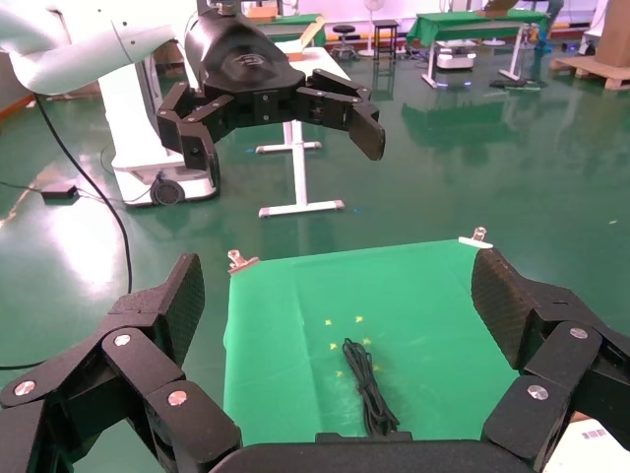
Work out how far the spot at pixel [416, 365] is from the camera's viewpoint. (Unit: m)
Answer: 0.7
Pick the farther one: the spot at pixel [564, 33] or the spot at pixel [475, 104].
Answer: spot at pixel [564, 33]
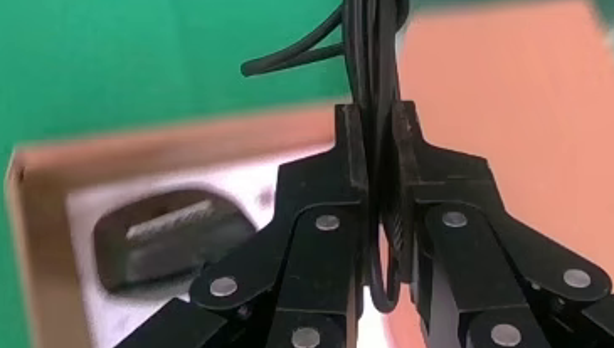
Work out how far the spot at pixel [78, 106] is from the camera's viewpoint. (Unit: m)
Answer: 0.4
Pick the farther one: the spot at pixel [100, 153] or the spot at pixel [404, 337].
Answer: spot at pixel [404, 337]
